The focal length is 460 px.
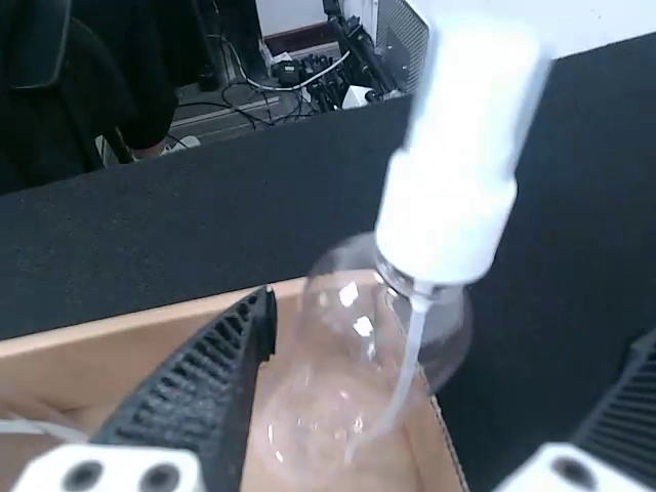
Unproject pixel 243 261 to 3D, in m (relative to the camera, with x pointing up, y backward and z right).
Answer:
(-0.010, -0.237, -0.041)

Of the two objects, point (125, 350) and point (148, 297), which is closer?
point (125, 350)

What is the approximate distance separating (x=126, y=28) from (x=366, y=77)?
57.6cm

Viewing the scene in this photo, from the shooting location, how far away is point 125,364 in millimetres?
187

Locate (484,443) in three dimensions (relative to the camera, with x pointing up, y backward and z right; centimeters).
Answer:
(-7.4, -17.1, 5.9)

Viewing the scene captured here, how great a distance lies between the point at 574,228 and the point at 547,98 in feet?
0.318

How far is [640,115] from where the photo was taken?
0.850 ft

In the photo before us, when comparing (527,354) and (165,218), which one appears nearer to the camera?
(527,354)

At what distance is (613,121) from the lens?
259 mm

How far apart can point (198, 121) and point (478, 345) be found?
4.267ft

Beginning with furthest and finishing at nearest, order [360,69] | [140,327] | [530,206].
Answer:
[360,69] > [530,206] > [140,327]

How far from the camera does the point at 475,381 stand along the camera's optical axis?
0.605 feet

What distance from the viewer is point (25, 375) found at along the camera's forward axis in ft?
0.588

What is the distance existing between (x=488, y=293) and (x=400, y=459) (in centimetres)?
8.0

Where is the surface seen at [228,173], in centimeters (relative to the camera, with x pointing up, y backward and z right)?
(4.0, -27.6, -5.6)

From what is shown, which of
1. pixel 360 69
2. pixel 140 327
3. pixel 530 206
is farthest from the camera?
pixel 360 69

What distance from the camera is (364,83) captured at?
118.9cm

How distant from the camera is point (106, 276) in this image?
244 millimetres

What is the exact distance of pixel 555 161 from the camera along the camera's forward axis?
0.811ft

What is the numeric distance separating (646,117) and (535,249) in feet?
0.379

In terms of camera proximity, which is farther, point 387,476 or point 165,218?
point 165,218

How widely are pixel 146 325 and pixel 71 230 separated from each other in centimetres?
12.9

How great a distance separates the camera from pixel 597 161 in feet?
0.800
